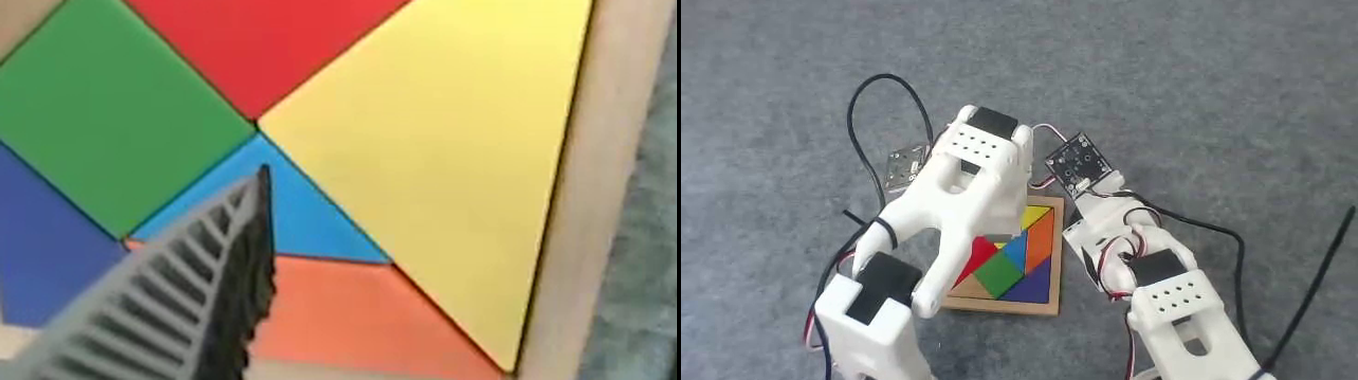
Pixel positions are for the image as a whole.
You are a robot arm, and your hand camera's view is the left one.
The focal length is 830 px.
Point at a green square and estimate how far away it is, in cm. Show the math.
Pixel: (101, 107)
Edges: (26, 40), (184, 191)
Size in pixels = sqrt((184 - 26)**2 + (191 - 40)**2) = 219 px
Actual size ~ 3.6 cm
Depth = focal length * actual size / size in pixels = 830 * 3.6 / 219 = 13.6 cm
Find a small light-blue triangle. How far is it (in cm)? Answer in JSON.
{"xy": [297, 218], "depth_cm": 14.6}
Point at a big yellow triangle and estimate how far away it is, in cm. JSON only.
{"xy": [480, 124], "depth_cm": 13.5}
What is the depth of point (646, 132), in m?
0.143
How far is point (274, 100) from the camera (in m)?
0.136
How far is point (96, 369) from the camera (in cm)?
8.7
